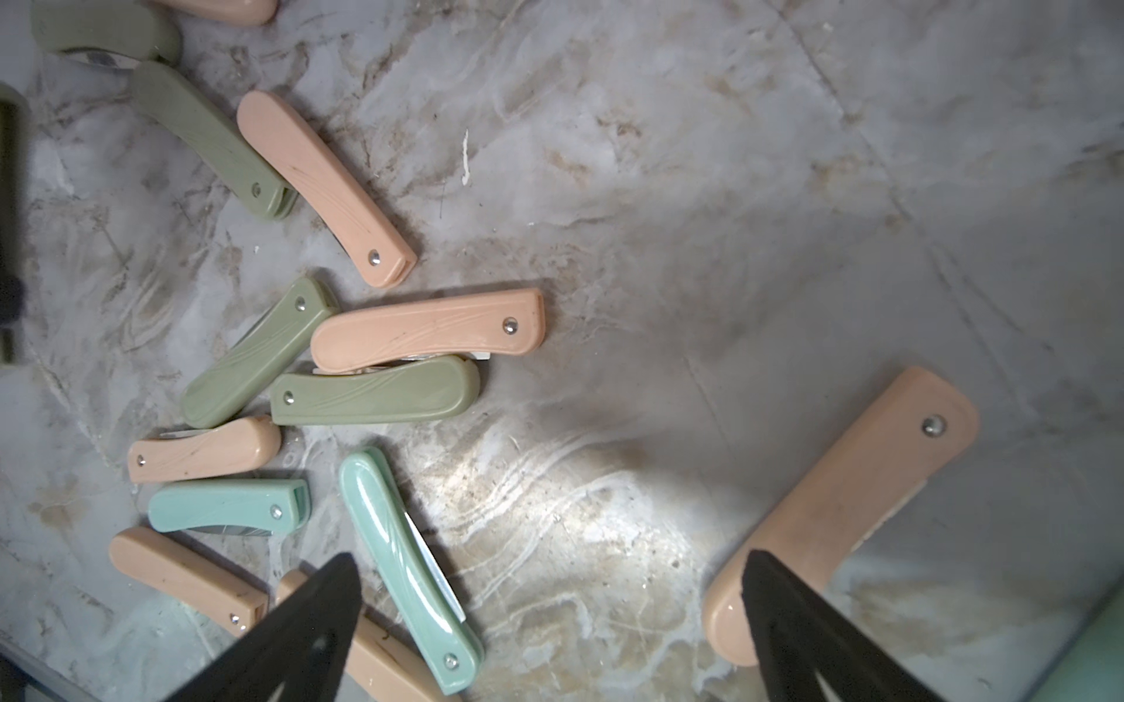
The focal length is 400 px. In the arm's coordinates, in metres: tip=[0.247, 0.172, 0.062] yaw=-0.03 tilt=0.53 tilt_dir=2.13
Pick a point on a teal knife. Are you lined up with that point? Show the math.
Teal knife: pixel (408, 564)
Where the gripper would land: (597, 496)
Gap right in the picture ≈ -0.072 m
Gap up in the picture ≈ -0.030 m
Picture right, in the arm's axes = (cos(yaw), sin(yaw)) = (cos(-0.03), sin(-0.03)) = (1.000, -0.030)
Picture up, in the arm's axes = (-sin(yaw), cos(yaw)) = (0.030, 1.000)
Move = gap right · picture right + gap up · picture up = -0.072 · (1.000, -0.030) + (-0.030) · (0.030, 1.000) = (-0.073, -0.028) m
Goal = tip + move = (0.247, 0.172) + (-0.073, -0.028) = (0.174, 0.144) m
Distance to move = √((-0.073)² + (-0.028)²) = 0.078 m
Lined up (within 0.02 m)? 0.078 ≥ 0.02, so no
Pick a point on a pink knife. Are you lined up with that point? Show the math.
Pink knife: pixel (852, 505)
Where the gripper would land: (597, 496)
Gap right in the picture ≈ 0.075 m
Gap up in the picture ≈ 0.009 m, after correcting for the viewing angle (in raw pixels, the point is below the landing spot)
Picture right, in the arm's axes = (cos(yaw), sin(yaw)) = (cos(-0.03), sin(-0.03)) = (1.000, -0.030)
Picture up, in the arm's axes = (-sin(yaw), cos(yaw)) = (0.030, 1.000)
Move = gap right · picture right + gap up · picture up = 0.075 · (1.000, -0.030) + 0.009 · (0.030, 1.000) = (0.075, 0.007) m
Goal = tip + move = (0.247, 0.172) + (0.075, 0.007) = (0.322, 0.179) m
Distance to move = √(0.075² + 0.007²) = 0.075 m
Lined up (within 0.02 m)? 0.075 ≥ 0.02, so no
